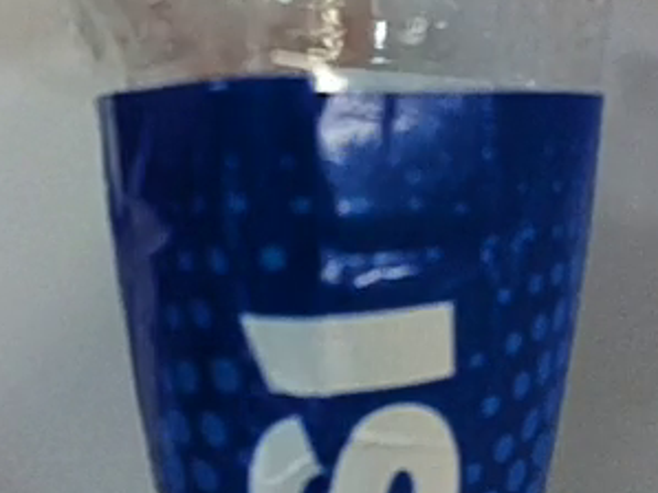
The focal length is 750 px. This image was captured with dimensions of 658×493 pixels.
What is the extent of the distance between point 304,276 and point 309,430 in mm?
12

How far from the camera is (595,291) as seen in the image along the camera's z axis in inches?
14.93

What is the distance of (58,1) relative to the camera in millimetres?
463

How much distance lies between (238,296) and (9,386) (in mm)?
346

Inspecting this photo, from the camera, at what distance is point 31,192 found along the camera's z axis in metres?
0.400

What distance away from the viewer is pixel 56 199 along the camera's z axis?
39.9cm

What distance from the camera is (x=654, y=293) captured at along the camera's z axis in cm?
37.8

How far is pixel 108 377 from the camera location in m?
0.358

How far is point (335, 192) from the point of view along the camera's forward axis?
5.1cm

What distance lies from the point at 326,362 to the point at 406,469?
1.1cm

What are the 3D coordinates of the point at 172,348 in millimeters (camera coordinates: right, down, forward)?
(-12, 8, 57)

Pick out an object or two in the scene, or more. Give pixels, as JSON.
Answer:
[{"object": "bottle", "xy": [340, 49]}]

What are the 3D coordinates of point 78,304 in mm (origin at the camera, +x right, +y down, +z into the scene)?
(-129, 32, 374)

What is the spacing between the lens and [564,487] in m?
0.337
